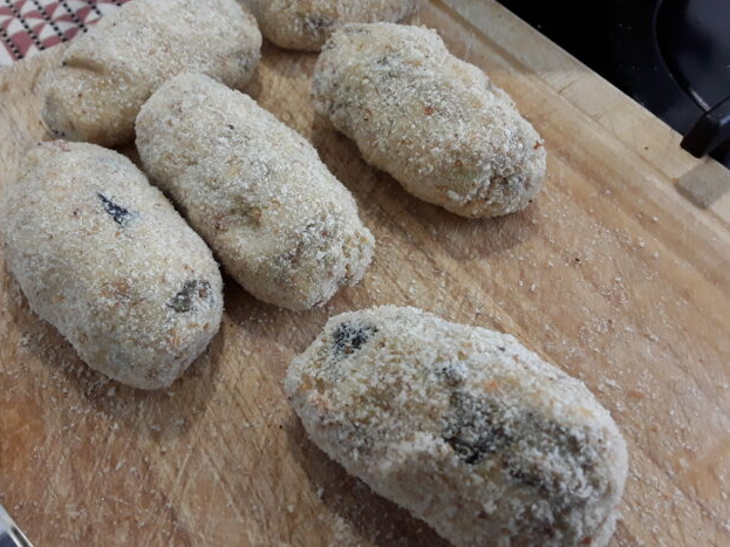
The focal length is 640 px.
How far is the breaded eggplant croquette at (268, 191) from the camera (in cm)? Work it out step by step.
Edge pixels: (164, 82), (336, 293)
Actual size ≈ 8.2 cm
Size in pixels = √((336 − 164)² + (293 − 82)²) = 272 px
Depth = focal length × actual size ÷ size in pixels = 640 × 8.2 ÷ 272 = 19.3 cm
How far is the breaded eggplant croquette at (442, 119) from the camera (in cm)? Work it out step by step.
Edge pixels: (329, 36), (530, 203)
Actual size ≈ 8.5 cm
Size in pixels = √((530 − 329)² + (203 − 36)²) = 261 px
Depth = focal length × actual size ÷ size in pixels = 640 × 8.5 ÷ 261 = 20.8 cm
